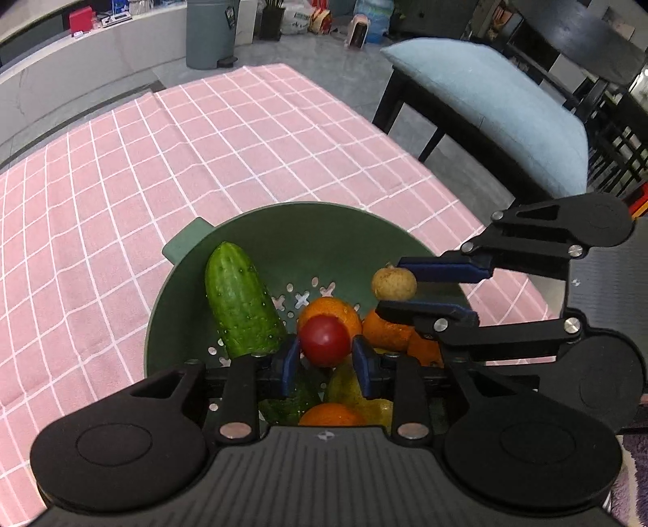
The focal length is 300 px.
> What depth would a depth sensor at the camera report for the small tan round fruit located at (x=394, y=282)? Use a full sentence.
The depth of the small tan round fruit located at (x=394, y=282) is 171 mm.
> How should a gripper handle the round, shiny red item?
Grip it gently around its sides so its soft skin doesn't get crushed or split.
> Which of the two, the green colander located at (x=308, y=207) or the yellow pear located at (x=348, y=391), is further from the camera? Use a full sentence.
Given the green colander located at (x=308, y=207) and the yellow pear located at (x=348, y=391), the farther one from the lens is the green colander.
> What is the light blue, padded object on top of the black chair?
It is a seat cushion.
> Which would the camera see as farther away: the red tomato located at (x=326, y=339) or the pink checked tablecloth located at (x=203, y=142)? Use a full sentence.
Measured from the camera, the farther of the red tomato located at (x=326, y=339) and the pink checked tablecloth located at (x=203, y=142) is the pink checked tablecloth.
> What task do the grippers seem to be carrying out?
Handling produce in a colander
